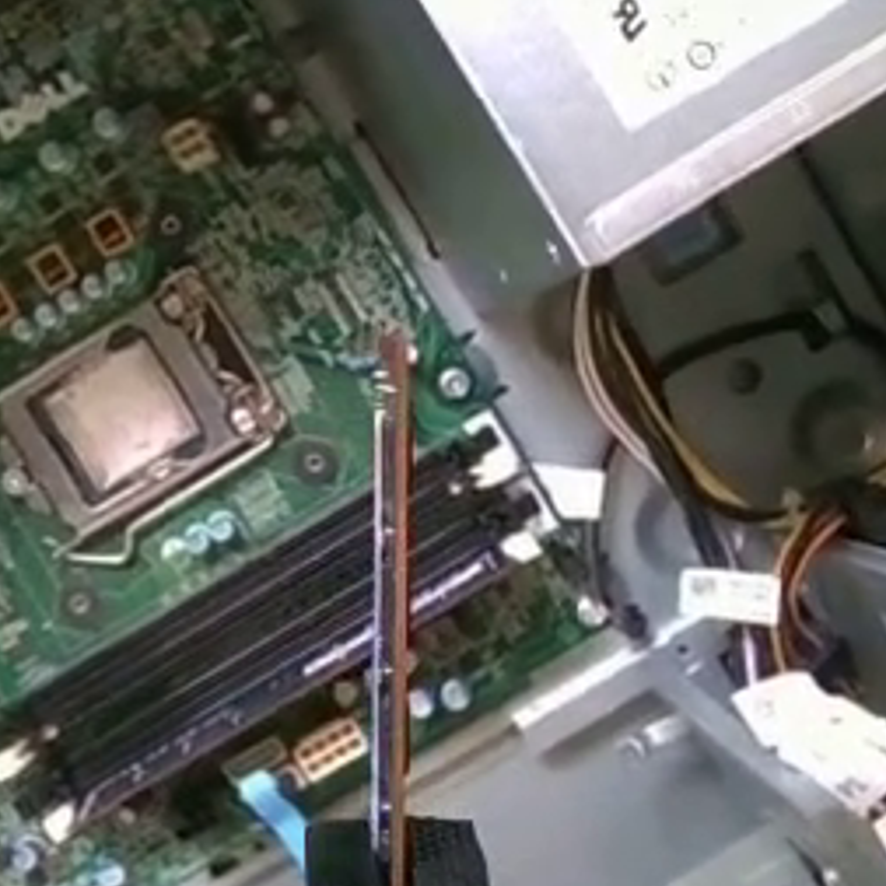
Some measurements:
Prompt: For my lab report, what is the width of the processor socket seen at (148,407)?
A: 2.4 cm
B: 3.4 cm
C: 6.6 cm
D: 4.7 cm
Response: C: 6.6 cm

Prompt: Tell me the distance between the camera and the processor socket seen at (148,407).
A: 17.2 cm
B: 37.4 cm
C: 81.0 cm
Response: B: 37.4 cm

